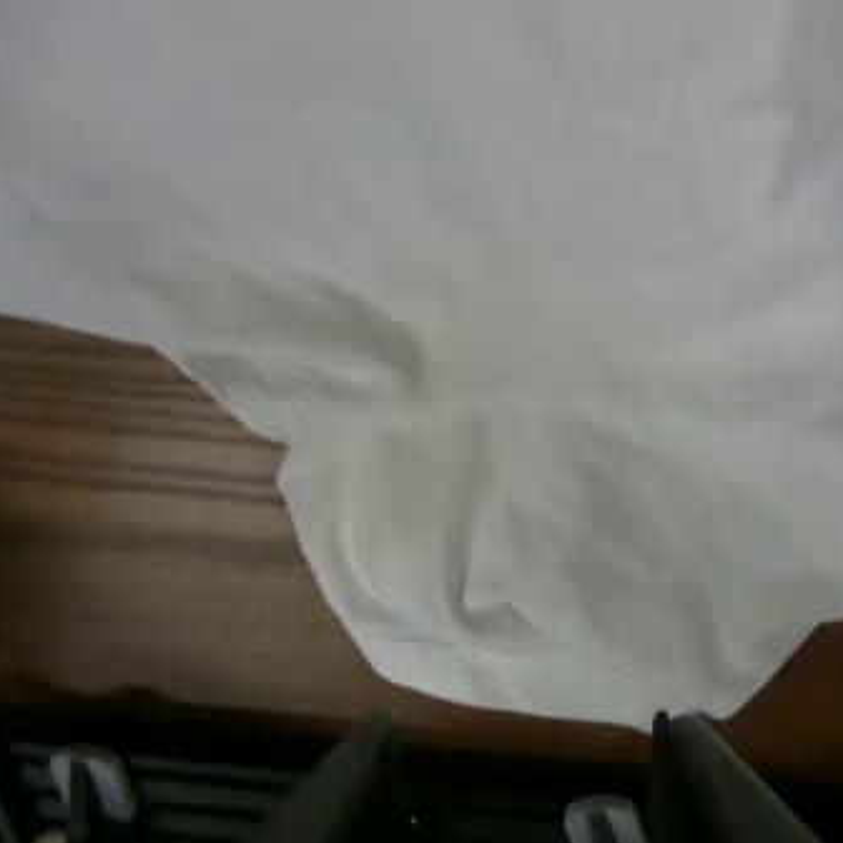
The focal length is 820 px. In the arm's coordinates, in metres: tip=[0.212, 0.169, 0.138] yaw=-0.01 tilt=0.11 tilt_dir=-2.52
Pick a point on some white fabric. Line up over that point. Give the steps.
White fabric: pixel (661, 277)
Where the gripper would land: (596, 323)
Error right in the image ≈ 0.017 m
Error up in the image ≈ 0.013 m
Image right, in the arm's axes = (cos(yaw), sin(yaw)) = (cos(-0.01), sin(-0.01)) = (1.000, -0.010)
Image up, in the arm's axes = (-sin(yaw), cos(yaw)) = (0.010, 1.000)
Move = error right × image right + error up × image up = 0.017 × (1.000, -0.010) + 0.013 × (0.010, 1.000) = (0.017, 0.013) m
Goal = tip + move = (0.212, 0.169) + (0.017, 0.013) = (0.229, 0.182) m
Distance to move = √(0.017² + 0.013²) = 0.021 m
Lined up already (within 0.02 m)? 0.021 ≥ 0.02, so no
